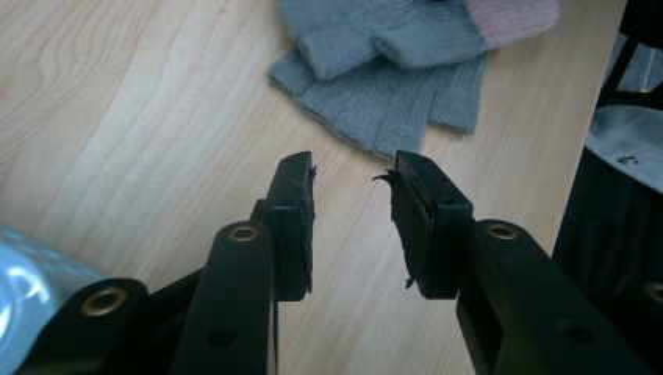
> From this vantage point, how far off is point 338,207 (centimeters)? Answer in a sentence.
Point 338,207 is at a depth of 17.6 cm.
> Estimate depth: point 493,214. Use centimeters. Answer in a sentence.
Point 493,214 has a depth from the camera of 19.5 cm.
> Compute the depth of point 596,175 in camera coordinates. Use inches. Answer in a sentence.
The range from the camera to point 596,175 is 9.2 in.
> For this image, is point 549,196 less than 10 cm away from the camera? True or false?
false
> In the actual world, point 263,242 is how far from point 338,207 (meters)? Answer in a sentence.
The segment joining point 263,242 and point 338,207 has a length of 0.106 m.
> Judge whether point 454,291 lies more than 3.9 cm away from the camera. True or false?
true
